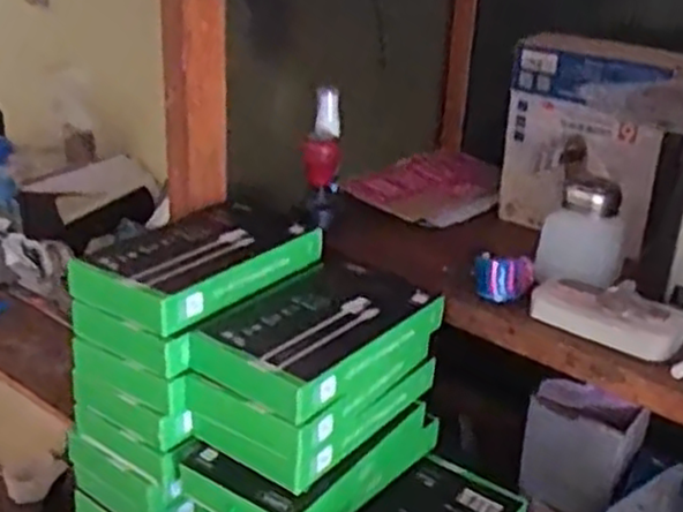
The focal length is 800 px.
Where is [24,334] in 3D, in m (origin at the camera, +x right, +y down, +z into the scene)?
(-0.411, 0.103, 1.059)

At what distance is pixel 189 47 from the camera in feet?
1.872

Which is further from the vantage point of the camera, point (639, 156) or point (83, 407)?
point (639, 156)

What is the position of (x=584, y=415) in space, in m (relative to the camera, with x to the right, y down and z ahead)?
(0.227, 0.150, 0.746)

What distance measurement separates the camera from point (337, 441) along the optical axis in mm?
501

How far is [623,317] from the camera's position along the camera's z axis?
0.508 metres

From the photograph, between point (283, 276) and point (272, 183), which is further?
point (272, 183)

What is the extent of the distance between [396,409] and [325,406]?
91mm

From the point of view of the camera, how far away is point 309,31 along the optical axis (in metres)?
1.004

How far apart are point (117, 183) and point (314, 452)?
0.817 m

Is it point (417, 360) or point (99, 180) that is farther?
point (99, 180)

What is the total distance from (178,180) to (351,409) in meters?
0.223

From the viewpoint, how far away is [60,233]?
3.604ft

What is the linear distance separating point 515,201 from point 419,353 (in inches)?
7.59

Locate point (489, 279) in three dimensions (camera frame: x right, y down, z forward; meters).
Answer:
(0.103, 0.016, 0.558)

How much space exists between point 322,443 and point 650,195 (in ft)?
1.066

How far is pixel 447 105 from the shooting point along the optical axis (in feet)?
2.799

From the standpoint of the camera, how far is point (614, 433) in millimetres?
729

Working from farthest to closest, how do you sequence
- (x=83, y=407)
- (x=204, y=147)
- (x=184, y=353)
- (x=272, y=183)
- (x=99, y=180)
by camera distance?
(x=99, y=180), (x=272, y=183), (x=204, y=147), (x=83, y=407), (x=184, y=353)

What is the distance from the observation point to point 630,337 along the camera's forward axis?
1.640 ft

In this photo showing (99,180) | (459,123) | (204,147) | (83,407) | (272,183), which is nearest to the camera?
(83,407)

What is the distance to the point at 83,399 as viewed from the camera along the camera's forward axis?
551 mm

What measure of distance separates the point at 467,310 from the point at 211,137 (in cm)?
23.1
